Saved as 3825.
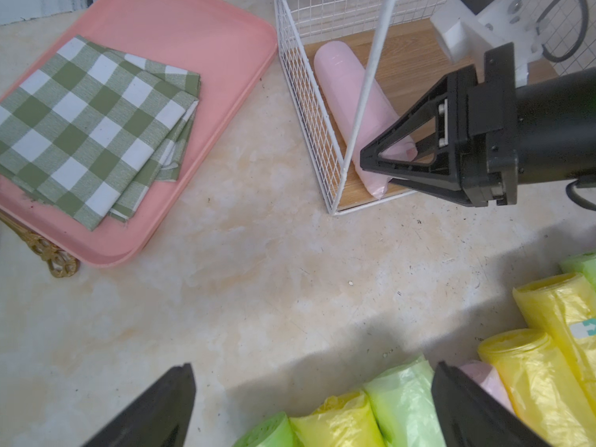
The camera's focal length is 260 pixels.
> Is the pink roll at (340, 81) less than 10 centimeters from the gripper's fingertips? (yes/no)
No
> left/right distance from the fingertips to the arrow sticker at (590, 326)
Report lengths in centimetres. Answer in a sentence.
The sideways correction needed to align the end effector with the arrow sticker at (590, 326) is 20.5 centimeters right.
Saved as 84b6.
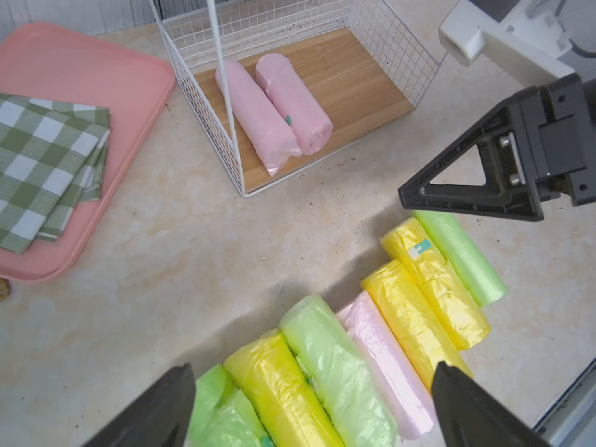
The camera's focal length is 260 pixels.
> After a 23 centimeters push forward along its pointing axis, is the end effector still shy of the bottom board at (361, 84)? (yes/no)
Yes
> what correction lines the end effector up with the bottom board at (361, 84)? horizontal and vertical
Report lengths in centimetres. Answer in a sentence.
The planar move that aligns the end effector with the bottom board at (361, 84) is 8.5 centimeters right and 8.4 centimeters up.
